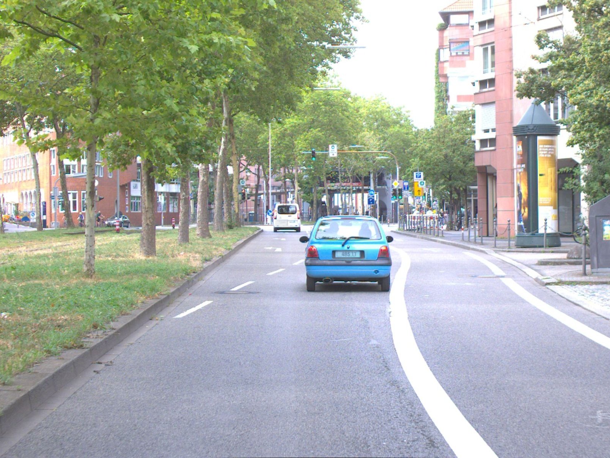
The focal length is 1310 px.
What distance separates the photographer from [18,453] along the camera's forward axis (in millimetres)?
8129

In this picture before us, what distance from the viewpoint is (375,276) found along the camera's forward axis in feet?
75.8

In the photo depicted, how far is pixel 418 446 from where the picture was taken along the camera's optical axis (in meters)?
8.40

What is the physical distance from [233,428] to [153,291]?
35.4 feet

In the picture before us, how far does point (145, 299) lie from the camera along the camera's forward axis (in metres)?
18.3

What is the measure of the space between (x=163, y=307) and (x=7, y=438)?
980 cm

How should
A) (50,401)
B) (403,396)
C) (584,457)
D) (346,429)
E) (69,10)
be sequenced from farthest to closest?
(69,10) → (403,396) → (50,401) → (346,429) → (584,457)

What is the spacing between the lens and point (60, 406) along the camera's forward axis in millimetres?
10045

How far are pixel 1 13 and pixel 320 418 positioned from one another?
1592cm

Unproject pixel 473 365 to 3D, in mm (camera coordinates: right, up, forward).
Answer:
(1666, -1335, 12888)

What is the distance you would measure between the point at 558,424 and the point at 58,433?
3510 mm

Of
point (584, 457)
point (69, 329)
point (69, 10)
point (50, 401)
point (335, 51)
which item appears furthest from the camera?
point (335, 51)

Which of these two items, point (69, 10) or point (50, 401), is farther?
point (69, 10)

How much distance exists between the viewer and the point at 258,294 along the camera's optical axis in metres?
22.9

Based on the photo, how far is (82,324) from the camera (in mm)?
14528

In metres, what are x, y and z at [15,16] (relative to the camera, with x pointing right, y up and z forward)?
(-4.46, 3.25, 20.19)

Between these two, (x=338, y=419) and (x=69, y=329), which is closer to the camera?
(x=338, y=419)

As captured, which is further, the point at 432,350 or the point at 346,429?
the point at 432,350

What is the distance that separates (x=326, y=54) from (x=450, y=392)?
188ft

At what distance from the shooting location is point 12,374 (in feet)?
33.4

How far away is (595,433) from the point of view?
8927mm

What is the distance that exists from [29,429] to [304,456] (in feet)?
6.75

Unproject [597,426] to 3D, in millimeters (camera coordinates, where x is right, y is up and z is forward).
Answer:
(2073, -1390, 9242)
